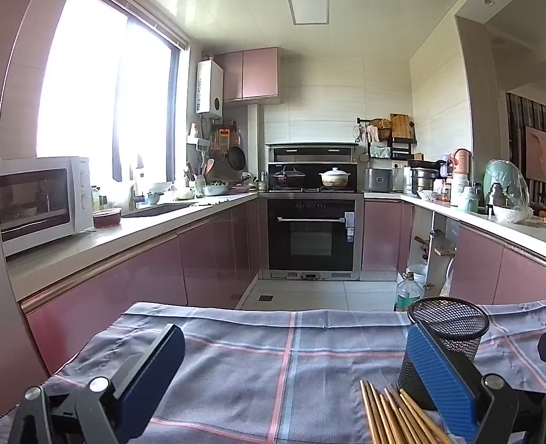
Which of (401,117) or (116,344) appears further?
(401,117)

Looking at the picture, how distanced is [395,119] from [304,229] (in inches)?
59.18

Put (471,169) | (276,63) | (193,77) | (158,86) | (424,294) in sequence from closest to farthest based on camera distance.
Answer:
(471,169) < (424,294) < (158,86) < (193,77) < (276,63)

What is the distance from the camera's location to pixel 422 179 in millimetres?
1849

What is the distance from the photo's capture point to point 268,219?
2388 mm

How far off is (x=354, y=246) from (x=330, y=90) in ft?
5.303

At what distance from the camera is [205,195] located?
2178mm

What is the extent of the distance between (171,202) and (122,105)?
75.9cm

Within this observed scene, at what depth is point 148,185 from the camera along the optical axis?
1.570 meters

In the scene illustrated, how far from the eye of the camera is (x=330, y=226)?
7.581 feet

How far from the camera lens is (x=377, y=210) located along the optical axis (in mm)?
2202

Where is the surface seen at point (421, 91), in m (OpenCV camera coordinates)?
(1.389, -1.298, 2.183)

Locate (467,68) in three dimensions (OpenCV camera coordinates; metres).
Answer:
(1.262, -1.082, 1.302)

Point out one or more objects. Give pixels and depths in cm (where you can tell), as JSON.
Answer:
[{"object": "mesh cup", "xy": [449, 338]}, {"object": "cloth", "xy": [249, 383], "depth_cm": 27.0}]

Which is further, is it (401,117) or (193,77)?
(401,117)

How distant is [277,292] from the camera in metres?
2.214

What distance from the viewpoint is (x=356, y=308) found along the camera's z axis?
186.1cm

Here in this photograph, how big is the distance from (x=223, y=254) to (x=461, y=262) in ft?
4.214
